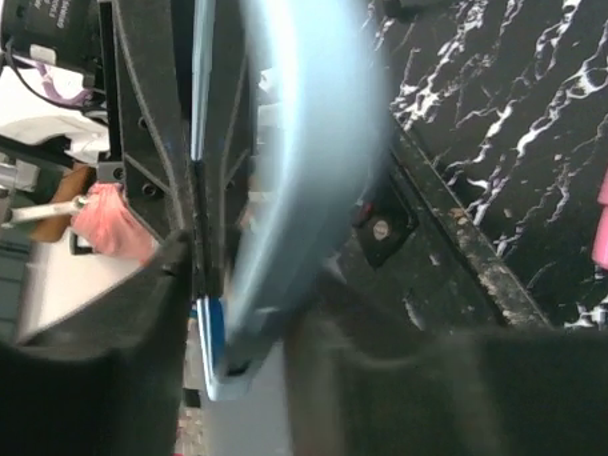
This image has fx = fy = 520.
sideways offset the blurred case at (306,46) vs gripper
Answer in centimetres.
right: 0.9
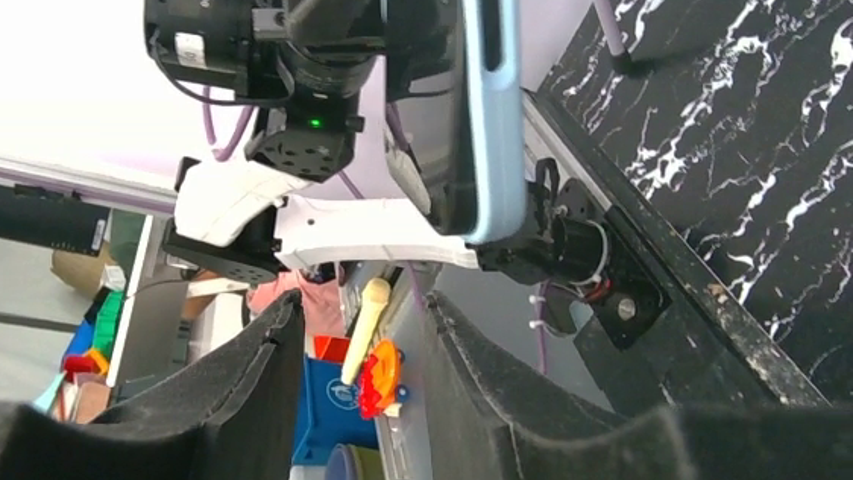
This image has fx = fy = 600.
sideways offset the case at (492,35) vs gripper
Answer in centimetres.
right: 3.0
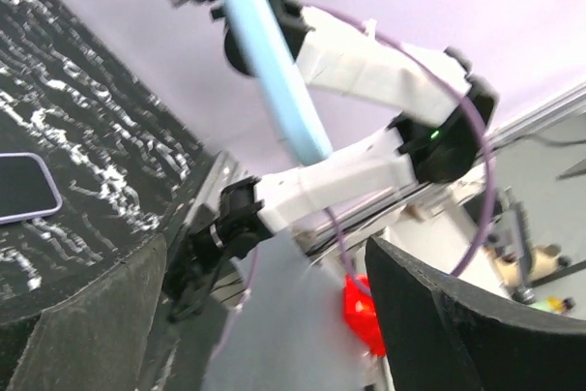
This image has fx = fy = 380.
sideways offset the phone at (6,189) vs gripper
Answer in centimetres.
left: 27.4
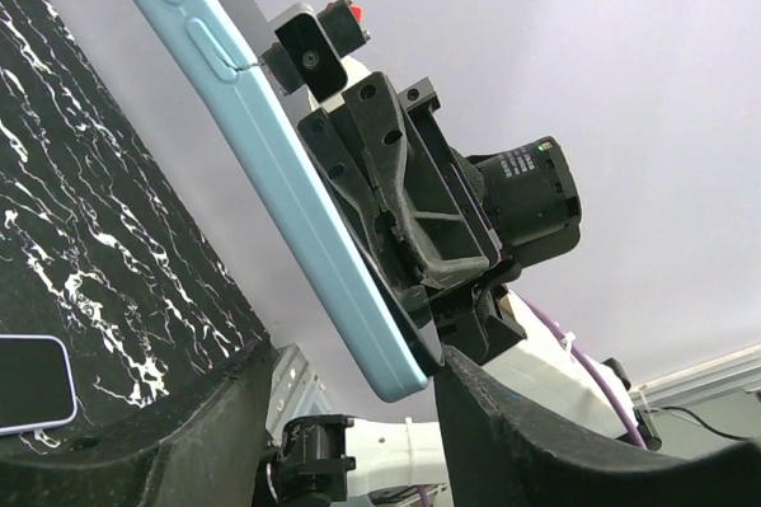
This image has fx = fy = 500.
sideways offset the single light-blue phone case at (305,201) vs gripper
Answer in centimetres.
left: 0.8
